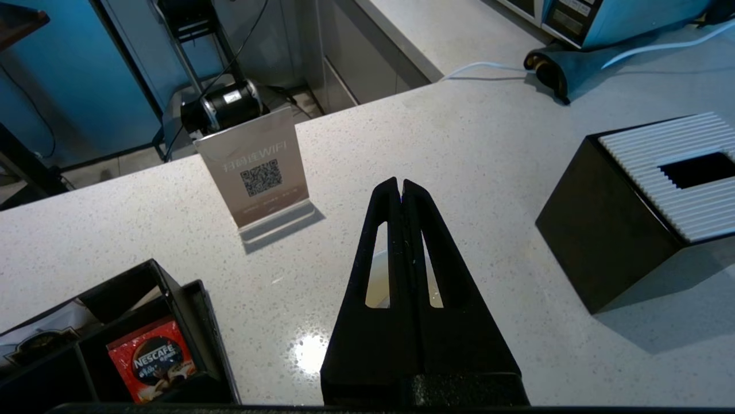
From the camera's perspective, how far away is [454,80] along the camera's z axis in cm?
68.7

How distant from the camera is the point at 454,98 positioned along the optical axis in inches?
25.73

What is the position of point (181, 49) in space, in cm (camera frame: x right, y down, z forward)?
(-61.9, -53.7, 122.0)

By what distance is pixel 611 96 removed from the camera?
2.192 feet

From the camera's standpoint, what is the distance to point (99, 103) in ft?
5.118

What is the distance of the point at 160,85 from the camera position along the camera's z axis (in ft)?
5.430

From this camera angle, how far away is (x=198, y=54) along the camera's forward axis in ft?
5.183

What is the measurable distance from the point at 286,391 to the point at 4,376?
0.798 feet

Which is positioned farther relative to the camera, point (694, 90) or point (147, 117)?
point (147, 117)

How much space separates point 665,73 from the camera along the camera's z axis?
2.345 feet

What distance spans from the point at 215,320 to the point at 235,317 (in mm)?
23

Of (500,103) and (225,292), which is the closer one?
(225,292)

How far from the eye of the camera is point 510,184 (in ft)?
1.766

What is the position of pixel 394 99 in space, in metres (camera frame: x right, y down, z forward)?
(0.044, -0.197, 0.652)

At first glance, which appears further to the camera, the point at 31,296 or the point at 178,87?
the point at 178,87

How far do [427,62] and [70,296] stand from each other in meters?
0.677

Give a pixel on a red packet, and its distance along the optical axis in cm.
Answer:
(150, 360), 34.4 cm

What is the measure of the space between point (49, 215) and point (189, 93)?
134.2 cm

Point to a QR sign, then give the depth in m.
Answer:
(257,172), 0.427 m

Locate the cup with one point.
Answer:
(378,281)
